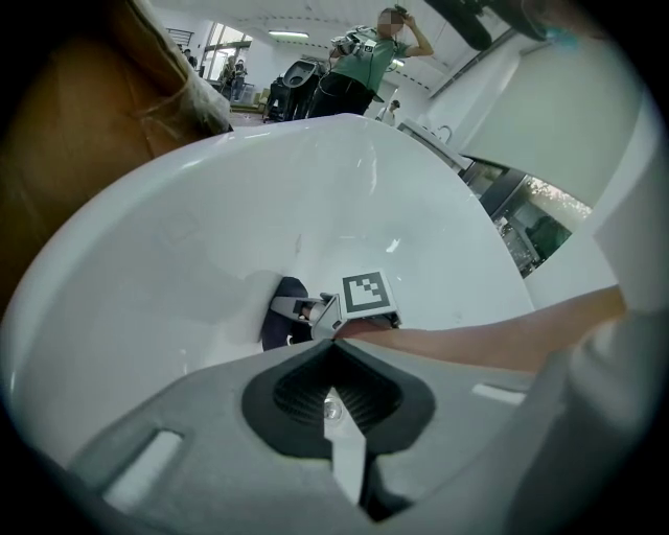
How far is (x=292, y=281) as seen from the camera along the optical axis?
294 mm

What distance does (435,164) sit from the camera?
641mm

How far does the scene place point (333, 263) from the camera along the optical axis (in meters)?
0.649

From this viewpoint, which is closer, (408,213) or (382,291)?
(382,291)

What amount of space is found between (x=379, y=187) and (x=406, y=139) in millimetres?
300

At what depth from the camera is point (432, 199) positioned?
65.8 centimetres

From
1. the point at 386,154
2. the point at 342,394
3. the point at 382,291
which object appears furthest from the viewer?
the point at 386,154

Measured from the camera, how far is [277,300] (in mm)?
251

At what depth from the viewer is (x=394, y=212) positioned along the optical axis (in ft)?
2.362

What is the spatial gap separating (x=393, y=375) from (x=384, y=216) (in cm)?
75.9

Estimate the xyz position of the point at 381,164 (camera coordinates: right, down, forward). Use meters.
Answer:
(0.221, -0.482, 0.656)

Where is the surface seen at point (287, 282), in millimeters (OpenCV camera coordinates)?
(-87, 32, 289)

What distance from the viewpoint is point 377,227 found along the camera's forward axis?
73.8cm

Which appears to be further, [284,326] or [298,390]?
[284,326]

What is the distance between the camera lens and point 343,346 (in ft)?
0.306

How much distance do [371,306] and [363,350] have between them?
91mm

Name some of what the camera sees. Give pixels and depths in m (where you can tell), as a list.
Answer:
- person (366, 64)
- cloth (280, 325): 0.236 m

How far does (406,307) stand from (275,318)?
52.6cm
